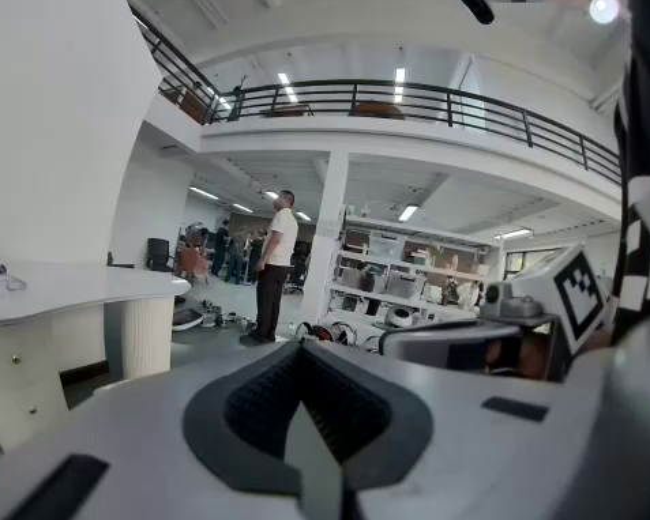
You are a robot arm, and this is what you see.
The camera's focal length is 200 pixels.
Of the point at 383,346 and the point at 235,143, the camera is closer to the point at 383,346.
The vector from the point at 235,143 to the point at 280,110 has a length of 0.88 m.
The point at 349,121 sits 2.21 m from the camera.
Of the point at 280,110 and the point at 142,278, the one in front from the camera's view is the point at 142,278.
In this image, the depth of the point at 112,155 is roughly 0.70 m.
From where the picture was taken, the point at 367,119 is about 2.17 m away.
